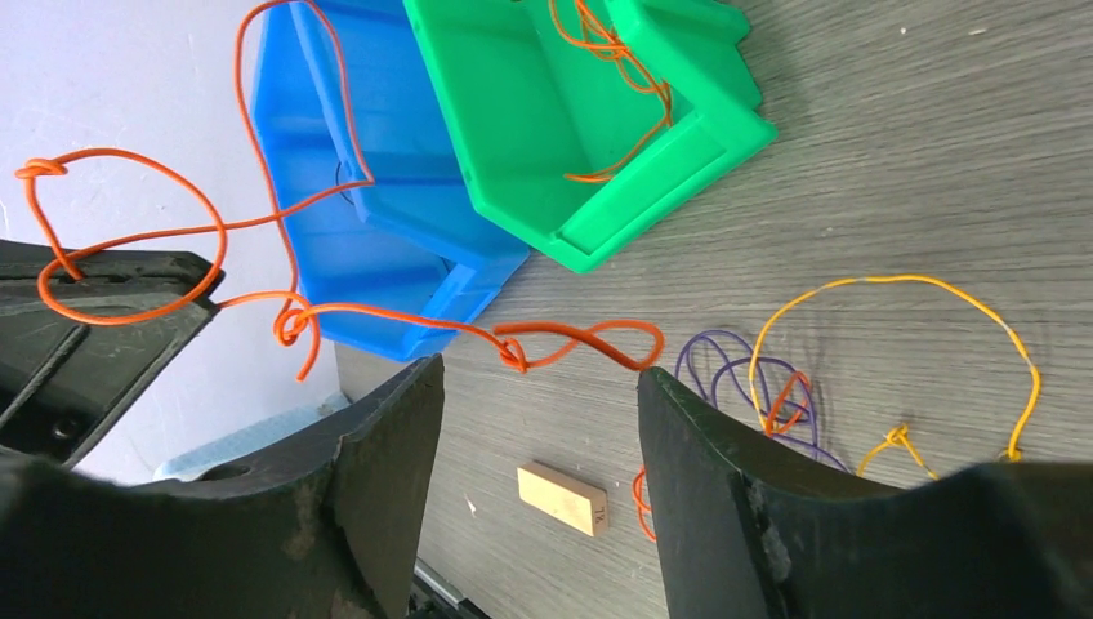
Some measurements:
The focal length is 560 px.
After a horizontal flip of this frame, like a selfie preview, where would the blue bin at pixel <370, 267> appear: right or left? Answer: Right
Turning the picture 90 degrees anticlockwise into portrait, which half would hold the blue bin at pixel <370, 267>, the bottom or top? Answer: Bottom
